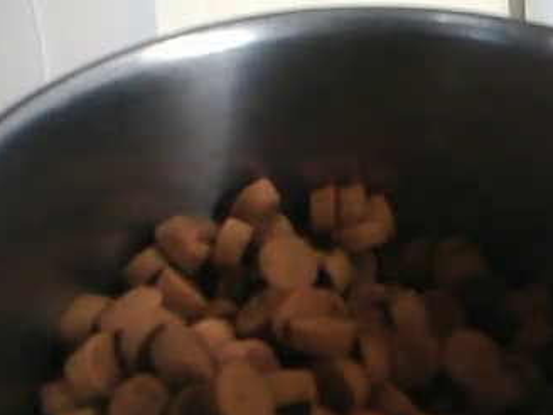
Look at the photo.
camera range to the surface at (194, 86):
4.3 in
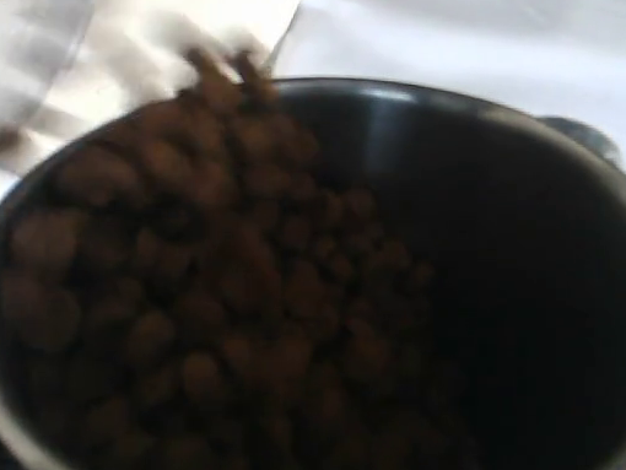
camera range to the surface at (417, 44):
19.4 in
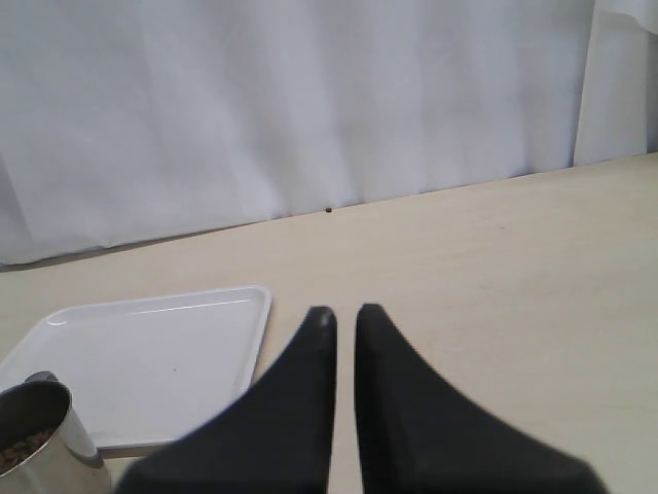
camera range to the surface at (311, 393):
3.0 in
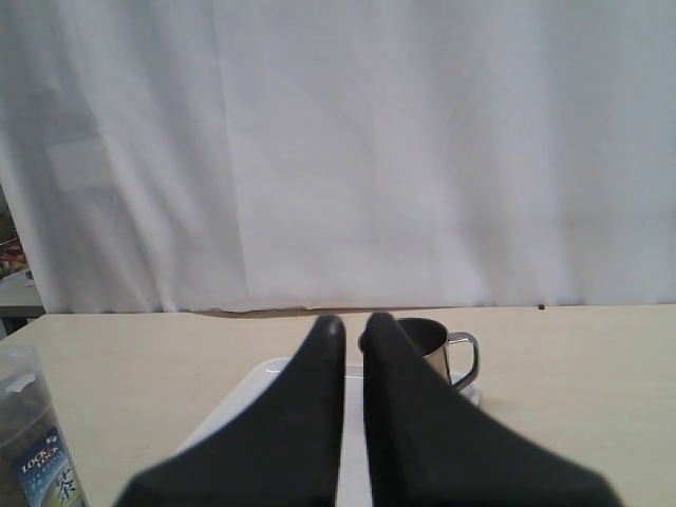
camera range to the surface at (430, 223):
26.3 in
